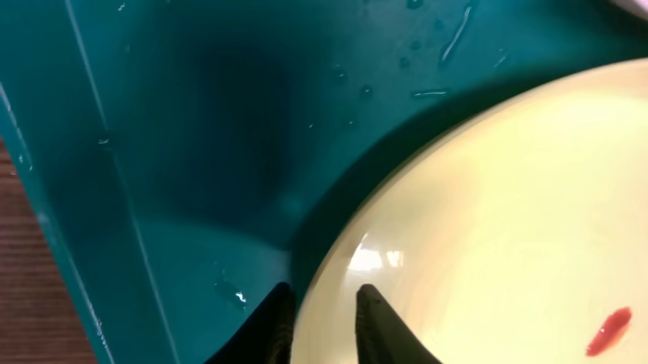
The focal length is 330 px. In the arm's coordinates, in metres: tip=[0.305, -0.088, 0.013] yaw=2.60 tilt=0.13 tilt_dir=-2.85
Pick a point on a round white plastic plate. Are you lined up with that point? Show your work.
Round white plastic plate: pixel (496, 239)
Spot straight below the gripper: (318, 269)
Error right in the image ≈ 0.062 m
Error up in the image ≈ 0.007 m
Image right, in the arm's axes = (cos(yaw), sin(yaw)) = (cos(2.60), sin(2.60)) = (-0.857, 0.516)
Image up, in the arm's axes = (-sin(yaw), cos(yaw)) = (-0.516, -0.857)
Move = error right × image right + error up × image up = 0.062 × (-0.857, 0.516) + 0.007 × (-0.516, -0.857) = (-0.057, 0.026) m
Target = tip + move = (0.305, -0.088) + (-0.057, 0.026) = (0.248, -0.062) m
Length of the move = √((-0.057)² + 0.026²) = 0.063 m
Lined up (within 0.02 m)? 0.063 ≥ 0.02, so no
